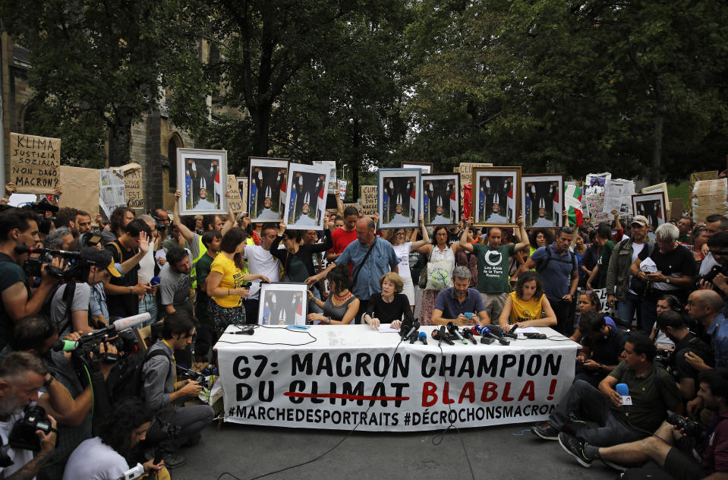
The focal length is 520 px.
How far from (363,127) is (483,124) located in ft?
19.1

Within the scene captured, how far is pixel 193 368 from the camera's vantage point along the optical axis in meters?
5.77

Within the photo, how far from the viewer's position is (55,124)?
14664 millimetres

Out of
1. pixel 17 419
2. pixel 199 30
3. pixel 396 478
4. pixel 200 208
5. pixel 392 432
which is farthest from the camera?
pixel 199 30

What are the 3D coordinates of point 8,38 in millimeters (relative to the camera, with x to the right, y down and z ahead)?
(-12381, -7024, 18141)

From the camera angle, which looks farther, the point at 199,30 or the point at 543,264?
the point at 199,30

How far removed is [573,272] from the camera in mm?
7699

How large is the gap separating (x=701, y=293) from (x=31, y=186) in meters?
8.66

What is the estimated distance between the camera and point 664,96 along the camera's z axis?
1838 cm

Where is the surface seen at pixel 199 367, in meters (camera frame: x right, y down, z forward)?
(-1.83, 1.41, 5.79)

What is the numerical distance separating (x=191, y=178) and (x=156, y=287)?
1.97 metres

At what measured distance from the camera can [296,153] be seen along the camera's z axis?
80.0 ft

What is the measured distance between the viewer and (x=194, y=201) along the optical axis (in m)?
7.36

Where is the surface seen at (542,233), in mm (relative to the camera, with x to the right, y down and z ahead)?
(2830, -102, 8258)

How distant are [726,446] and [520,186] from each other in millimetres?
4745

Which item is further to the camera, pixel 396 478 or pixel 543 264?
pixel 543 264

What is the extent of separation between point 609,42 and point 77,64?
58.1ft

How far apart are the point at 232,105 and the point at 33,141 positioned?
1656 centimetres

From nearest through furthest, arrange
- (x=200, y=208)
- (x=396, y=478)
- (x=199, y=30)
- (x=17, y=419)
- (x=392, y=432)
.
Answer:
(x=17, y=419) → (x=396, y=478) → (x=392, y=432) → (x=200, y=208) → (x=199, y=30)

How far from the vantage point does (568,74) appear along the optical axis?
1903 cm

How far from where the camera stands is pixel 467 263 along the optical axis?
795cm

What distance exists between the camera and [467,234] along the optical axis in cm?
771

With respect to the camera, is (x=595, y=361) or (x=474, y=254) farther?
(x=474, y=254)
